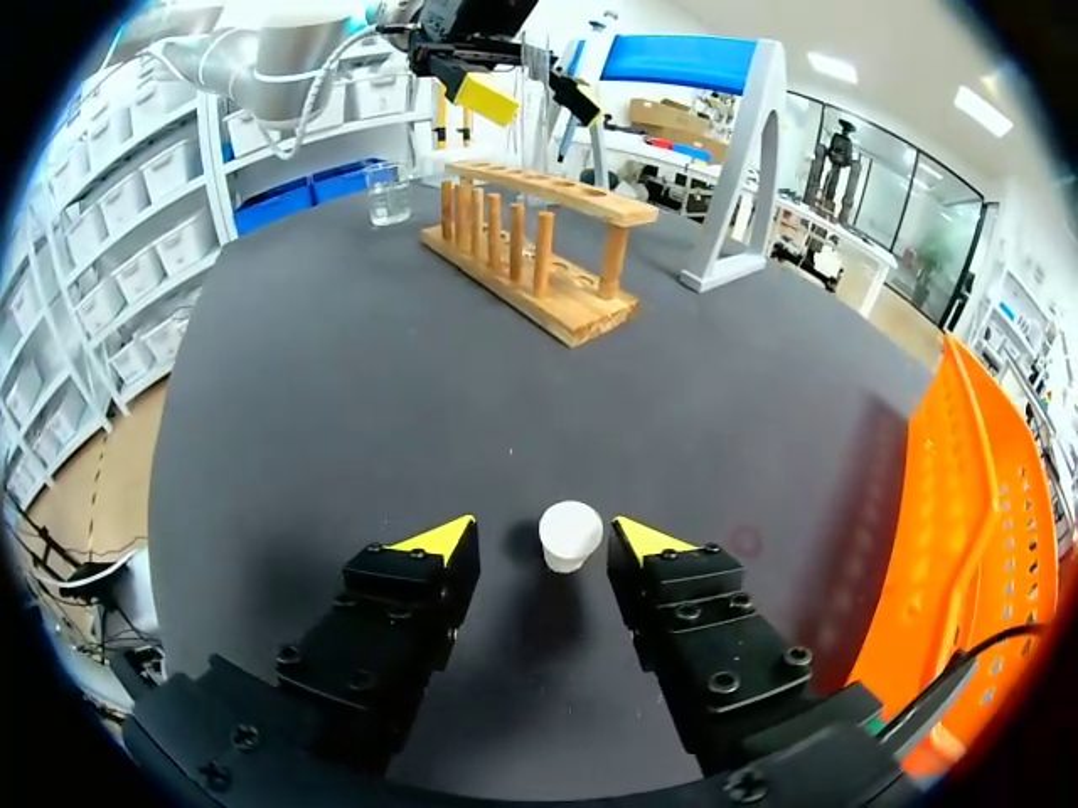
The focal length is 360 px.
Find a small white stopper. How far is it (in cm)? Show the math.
Pixel: (571, 536)
Edges: (539, 536), (602, 536)
Size in the image = 602 - 539 = 63 px
Real size ~ 2.1 cm
Distance from the camera = focal length * real size / size in the image = 360 * 2.1 / 63 = 12.0 cm
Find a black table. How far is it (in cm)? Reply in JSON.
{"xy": [336, 386], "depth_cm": 19.2}
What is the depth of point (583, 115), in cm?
21.8
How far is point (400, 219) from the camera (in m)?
0.41
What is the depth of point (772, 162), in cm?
25.5
